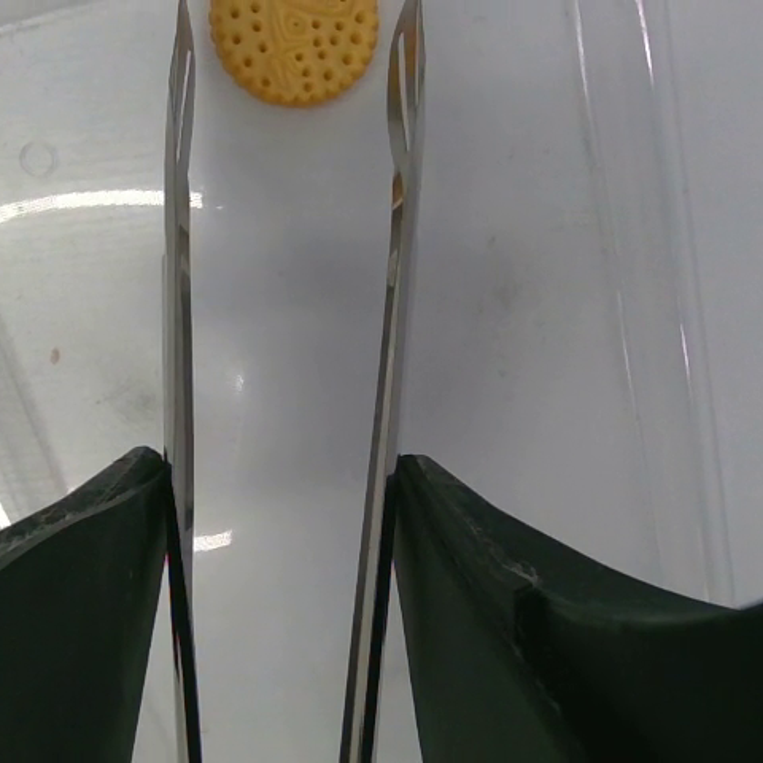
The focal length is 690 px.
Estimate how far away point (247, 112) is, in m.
0.21
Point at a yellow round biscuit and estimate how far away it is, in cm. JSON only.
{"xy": [294, 48], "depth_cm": 20.0}
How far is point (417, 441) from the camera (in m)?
0.25
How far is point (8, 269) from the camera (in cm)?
21.7
